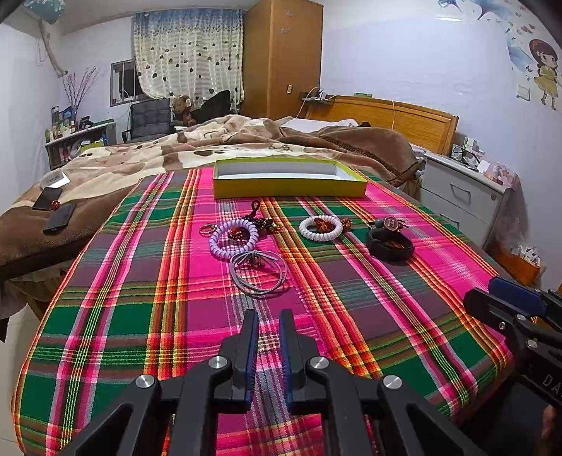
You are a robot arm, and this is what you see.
What's the distance from my viewpoint to the dark beaded charm @ (262, 222)? (Unit: inches) No need to be exact. Spell it out.
Eleven inches

What is the true 3D distance from the point at (419, 383) to the plaid cloth @ (181, 293)? (Unit: inches) No need to be exact. Spell it out.
Eight inches

So how far is the point at (328, 70) from the dark beaded charm @ (262, 222)? (Unit: inches) No need to be exact. Spell it out.
Ninety-one inches

please estimate depth for the plaid cloth @ (181, 293)
(Unit: inches) No need to be exact. Spell it out.
Seven inches

camera to the point at (189, 175) longer than camera to the point at (84, 147)? Write 1 for yes and 0 for no.
0

Give the depth of the point at (328, 70) relative to the camera. (Unit: inches) No need to be exact. Spell it out.
Seventy-six inches

Next, the distance between the point at (255, 142) and the point at (402, 145). (Unit: inches) No need to be exact. Spell it out.
Twenty-eight inches

how far between the point at (189, 175) and the point at (84, 147)
(Unit: inches) No need to be exact. Spell it out.
Eighty-two inches

